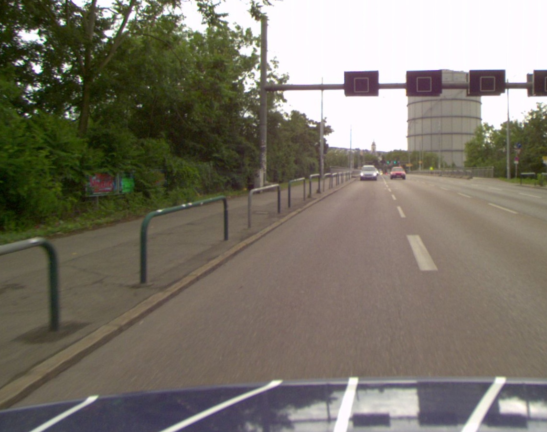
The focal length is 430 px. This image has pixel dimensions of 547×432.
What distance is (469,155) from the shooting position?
203ft

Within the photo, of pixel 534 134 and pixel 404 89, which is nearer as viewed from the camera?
pixel 404 89

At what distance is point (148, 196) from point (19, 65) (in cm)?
524

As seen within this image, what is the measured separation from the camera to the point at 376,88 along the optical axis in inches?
817

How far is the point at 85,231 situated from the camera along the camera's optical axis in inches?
434

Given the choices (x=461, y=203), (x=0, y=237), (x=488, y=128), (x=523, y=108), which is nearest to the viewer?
(x=0, y=237)

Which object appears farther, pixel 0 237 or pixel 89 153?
pixel 89 153

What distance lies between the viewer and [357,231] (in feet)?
33.9

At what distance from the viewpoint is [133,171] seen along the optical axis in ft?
48.2

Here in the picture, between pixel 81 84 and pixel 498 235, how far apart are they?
15.3 meters

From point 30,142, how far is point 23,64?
4883 mm

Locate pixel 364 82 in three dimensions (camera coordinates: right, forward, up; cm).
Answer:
(500, 2220, 709)

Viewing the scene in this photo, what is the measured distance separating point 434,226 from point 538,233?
98.0 inches

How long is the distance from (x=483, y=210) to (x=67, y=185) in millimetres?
12372

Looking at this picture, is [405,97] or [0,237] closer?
[0,237]

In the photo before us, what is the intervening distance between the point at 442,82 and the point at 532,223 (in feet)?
38.1

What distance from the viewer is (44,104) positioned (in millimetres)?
15146

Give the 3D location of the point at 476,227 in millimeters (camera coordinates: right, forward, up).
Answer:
(5168, 10315, -316)

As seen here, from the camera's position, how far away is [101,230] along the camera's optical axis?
36.8ft

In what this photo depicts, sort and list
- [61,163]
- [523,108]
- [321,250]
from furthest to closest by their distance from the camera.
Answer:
[523,108] > [61,163] > [321,250]

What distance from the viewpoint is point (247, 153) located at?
2375 cm

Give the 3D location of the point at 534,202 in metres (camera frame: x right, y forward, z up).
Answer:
(10.87, 16.40, 0.46)

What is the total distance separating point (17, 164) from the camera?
32.8 ft
